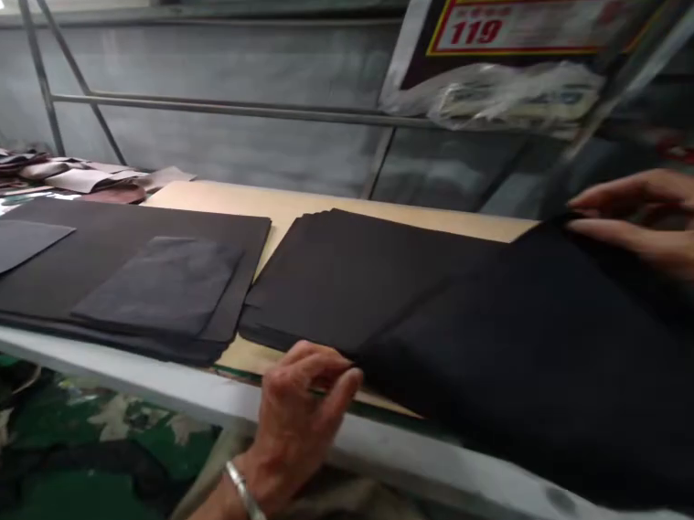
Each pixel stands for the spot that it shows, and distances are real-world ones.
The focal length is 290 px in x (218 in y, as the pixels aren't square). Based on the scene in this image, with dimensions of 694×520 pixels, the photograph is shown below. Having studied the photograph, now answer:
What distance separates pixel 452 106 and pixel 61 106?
222.1cm

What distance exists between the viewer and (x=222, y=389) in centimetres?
31.4

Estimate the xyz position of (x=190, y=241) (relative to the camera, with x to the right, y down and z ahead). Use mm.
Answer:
(-284, -42, 491)

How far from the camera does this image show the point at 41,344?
0.275 meters

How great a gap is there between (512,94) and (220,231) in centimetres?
71.0

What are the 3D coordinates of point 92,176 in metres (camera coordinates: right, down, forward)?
(-0.714, -0.319, 0.644)

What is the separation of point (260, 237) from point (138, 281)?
258mm

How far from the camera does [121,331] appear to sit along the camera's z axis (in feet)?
1.027

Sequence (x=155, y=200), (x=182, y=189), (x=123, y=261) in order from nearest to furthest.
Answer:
(x=123, y=261)
(x=155, y=200)
(x=182, y=189)

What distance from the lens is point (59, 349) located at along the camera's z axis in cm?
27.9

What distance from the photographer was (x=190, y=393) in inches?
11.66

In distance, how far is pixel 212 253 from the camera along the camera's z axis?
48.0 centimetres

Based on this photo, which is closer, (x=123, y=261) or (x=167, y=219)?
(x=123, y=261)

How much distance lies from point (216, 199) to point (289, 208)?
0.189 metres

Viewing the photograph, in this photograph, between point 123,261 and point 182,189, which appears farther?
point 182,189

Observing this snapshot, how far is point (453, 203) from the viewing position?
1735 millimetres

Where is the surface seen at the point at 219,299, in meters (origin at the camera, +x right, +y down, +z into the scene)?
(-0.173, 0.077, 0.389)

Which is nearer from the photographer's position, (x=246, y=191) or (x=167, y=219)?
(x=167, y=219)

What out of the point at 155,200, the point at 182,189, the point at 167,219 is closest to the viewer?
the point at 167,219

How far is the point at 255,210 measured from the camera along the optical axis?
2.153ft

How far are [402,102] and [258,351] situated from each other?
95.3 cm

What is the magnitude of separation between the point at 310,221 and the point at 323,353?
43.4 centimetres

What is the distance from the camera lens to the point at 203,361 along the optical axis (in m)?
0.332
